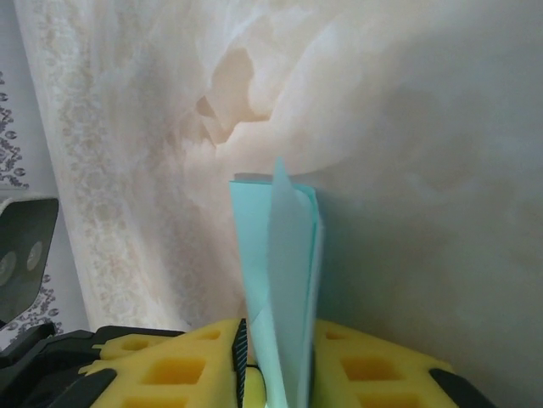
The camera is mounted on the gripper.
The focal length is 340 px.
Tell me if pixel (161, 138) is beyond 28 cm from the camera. no
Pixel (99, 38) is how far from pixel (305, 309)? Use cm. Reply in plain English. The distance is about 22.3 cm.
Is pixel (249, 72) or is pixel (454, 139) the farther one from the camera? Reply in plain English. The more distant is pixel (249, 72).
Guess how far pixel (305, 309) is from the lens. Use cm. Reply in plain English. Maybe 8.8 cm.
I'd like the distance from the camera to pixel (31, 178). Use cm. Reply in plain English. It's roughly 53.4 cm from the lens.
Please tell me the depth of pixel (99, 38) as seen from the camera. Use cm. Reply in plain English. Its depth is about 21.6 cm.
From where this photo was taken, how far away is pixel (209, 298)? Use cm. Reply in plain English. 16.0 cm.
